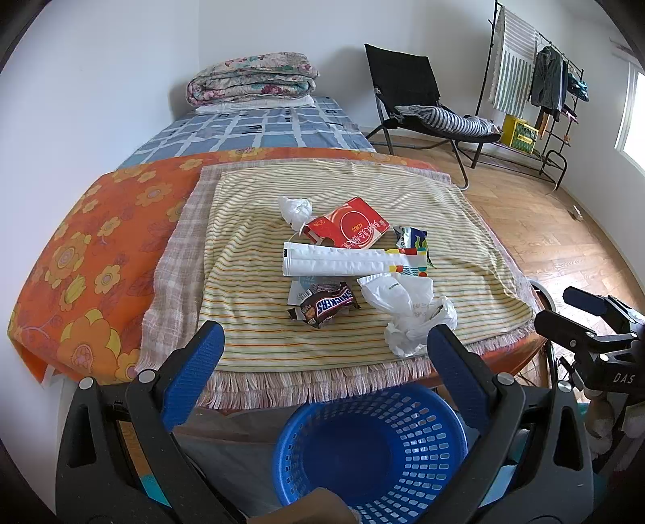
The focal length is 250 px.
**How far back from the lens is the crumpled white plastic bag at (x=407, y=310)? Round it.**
The z-distance from the camera to the crumpled white plastic bag at (x=407, y=310) is 11 in.

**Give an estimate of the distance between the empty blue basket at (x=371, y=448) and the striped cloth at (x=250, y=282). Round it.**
A straight line from the empty blue basket at (x=371, y=448) to the striped cloth at (x=250, y=282) would be 17 in long.

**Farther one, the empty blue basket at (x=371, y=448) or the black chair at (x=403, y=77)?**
Comparing the empty blue basket at (x=371, y=448) with the black chair at (x=403, y=77), the object at greater depth is the black chair.

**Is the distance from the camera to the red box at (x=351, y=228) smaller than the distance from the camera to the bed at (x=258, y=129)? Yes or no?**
yes

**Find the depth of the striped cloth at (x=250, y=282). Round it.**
From where the picture was taken, the striped cloth at (x=250, y=282) is about 13 in away.

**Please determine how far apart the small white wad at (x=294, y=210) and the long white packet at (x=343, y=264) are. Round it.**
The Euclidean distance from the small white wad at (x=294, y=210) to the long white packet at (x=343, y=264) measures 5 in.

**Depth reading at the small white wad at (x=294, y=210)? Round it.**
The small white wad at (x=294, y=210) sits 15 in from the camera.

